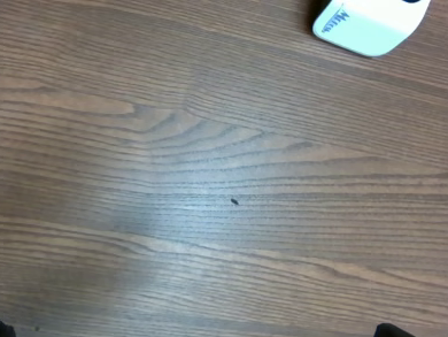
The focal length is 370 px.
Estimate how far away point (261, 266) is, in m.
0.378
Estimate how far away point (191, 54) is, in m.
0.367
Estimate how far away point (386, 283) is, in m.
0.407
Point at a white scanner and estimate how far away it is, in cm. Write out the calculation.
Location: (367, 27)
Endpoints: (313, 28), (416, 28)
Size in the image = 416 - 313 = 103 px
Physical size ≈ 9.5 cm
Distance = focal length · physical size / size in the image = 370 · 9.5 / 103 = 34.1 cm
